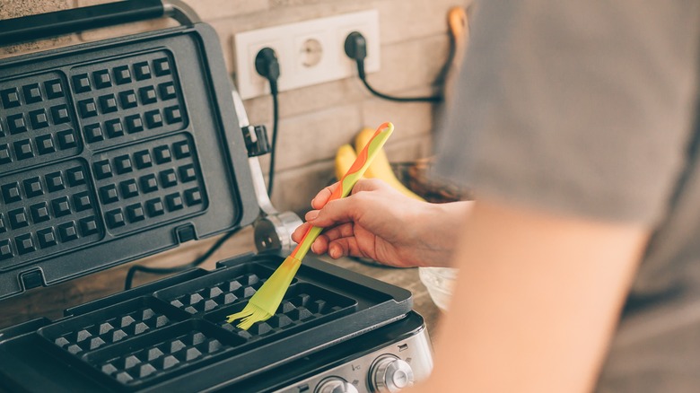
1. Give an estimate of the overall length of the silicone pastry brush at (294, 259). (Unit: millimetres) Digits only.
190
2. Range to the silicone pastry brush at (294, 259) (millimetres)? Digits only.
937
